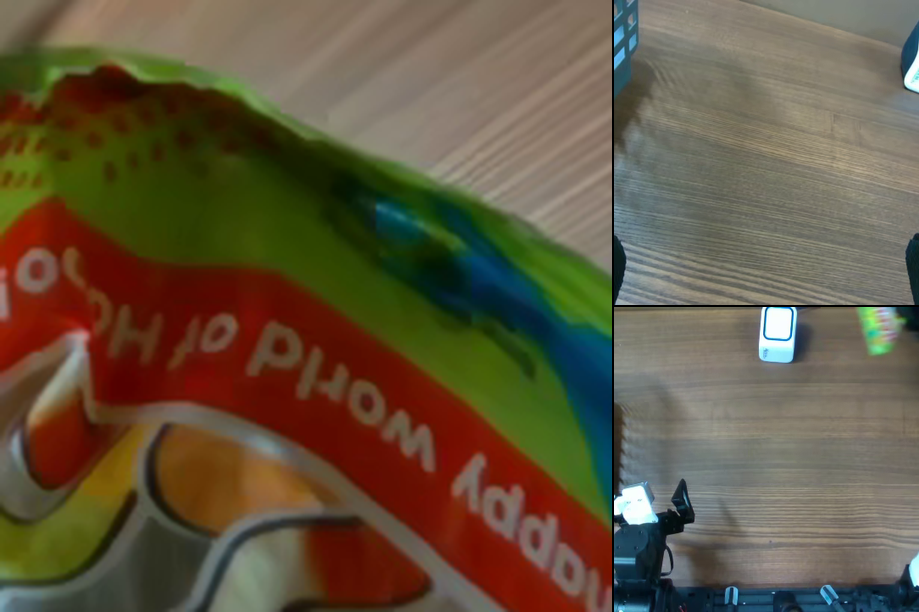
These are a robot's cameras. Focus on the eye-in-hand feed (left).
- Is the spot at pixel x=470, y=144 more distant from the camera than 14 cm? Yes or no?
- yes
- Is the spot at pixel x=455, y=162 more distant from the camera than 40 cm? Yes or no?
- no
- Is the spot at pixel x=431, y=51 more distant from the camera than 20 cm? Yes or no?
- yes
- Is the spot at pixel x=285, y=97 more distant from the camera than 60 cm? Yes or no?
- no
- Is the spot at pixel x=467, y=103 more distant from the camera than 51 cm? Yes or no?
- no
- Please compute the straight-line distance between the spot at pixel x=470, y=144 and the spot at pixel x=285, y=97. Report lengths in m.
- 0.065 m
